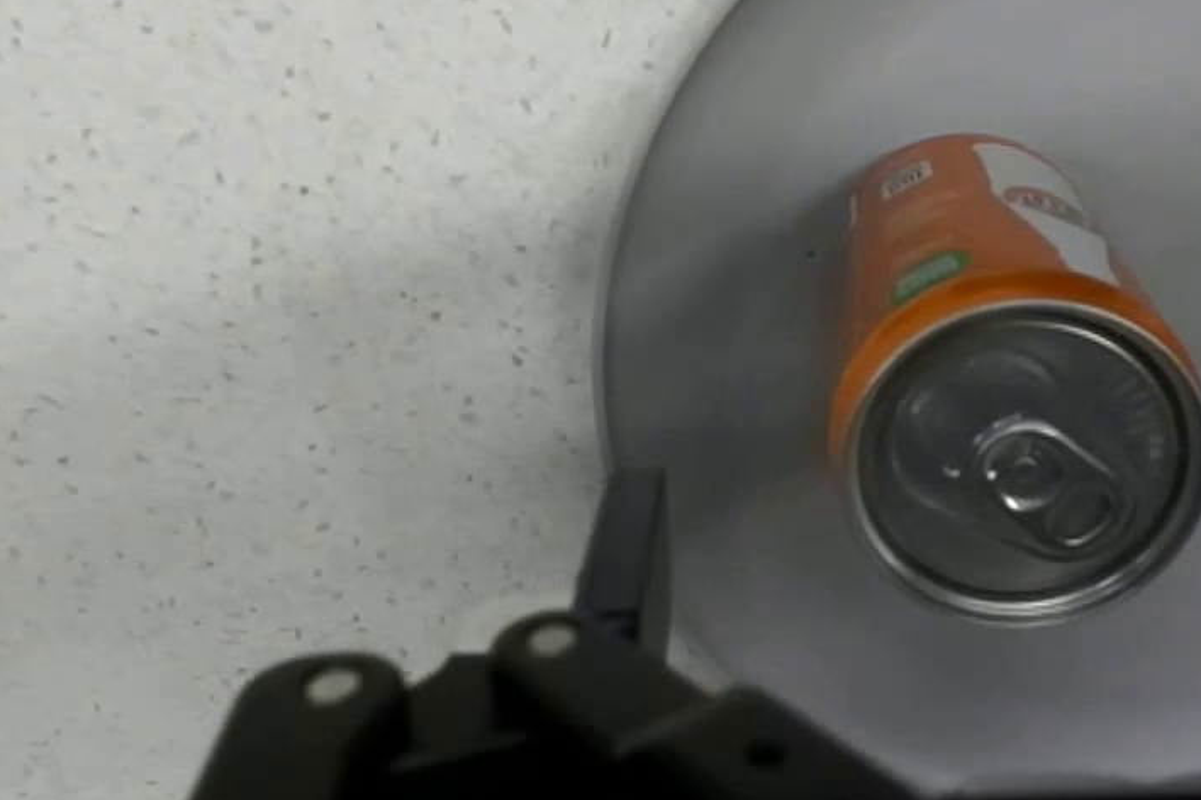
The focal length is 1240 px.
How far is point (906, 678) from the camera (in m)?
0.32
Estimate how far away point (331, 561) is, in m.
0.31
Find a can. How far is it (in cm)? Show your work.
Location: (1016, 439)
Edge pixels: (829, 434), (1165, 322)
Span in the image = sqrt((1165 - 829)**2 + (434 - 322)**2) = 354 px
True span ~ 5.0 cm
Distance from the camera = focal length * true span / span in the image = 1240 * 5.0 / 354 = 17.5 cm
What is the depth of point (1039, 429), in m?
0.18
